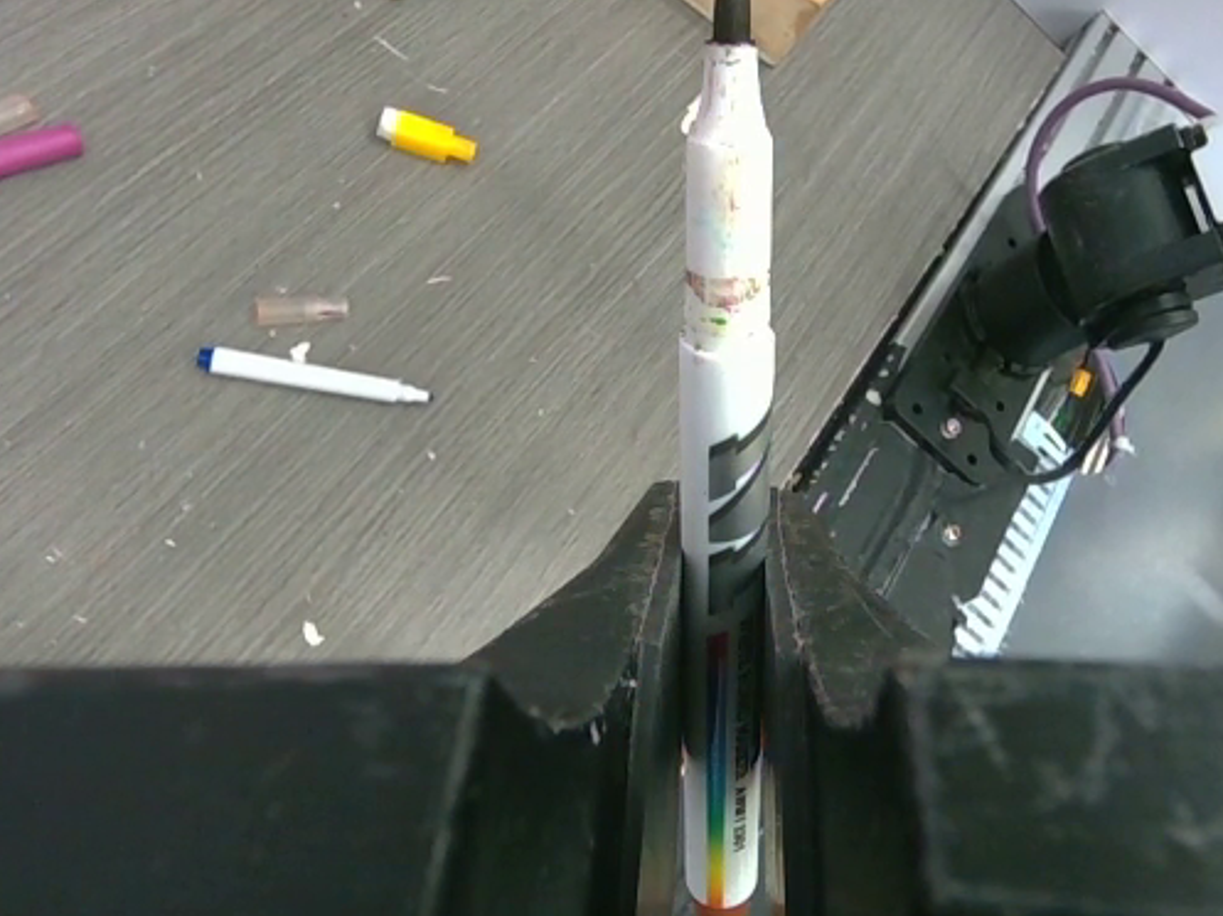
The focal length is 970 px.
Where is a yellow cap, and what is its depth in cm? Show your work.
Pixel: (417, 134)
Opposite edges: (379, 122), (477, 155)
Size in pixels = √((477 − 379)² + (155 − 122)²) = 103 px
Real size ≈ 4.2 cm
Depth = focal length × real size / size in pixels = 970 × 4.2 / 103 = 39.6 cm
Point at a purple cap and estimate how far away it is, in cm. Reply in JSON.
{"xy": [23, 151], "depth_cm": 34.2}
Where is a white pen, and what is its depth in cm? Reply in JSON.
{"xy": [215, 360], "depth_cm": 35.1}
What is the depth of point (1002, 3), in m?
0.66
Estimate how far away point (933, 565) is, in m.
0.47
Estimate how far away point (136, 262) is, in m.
0.36
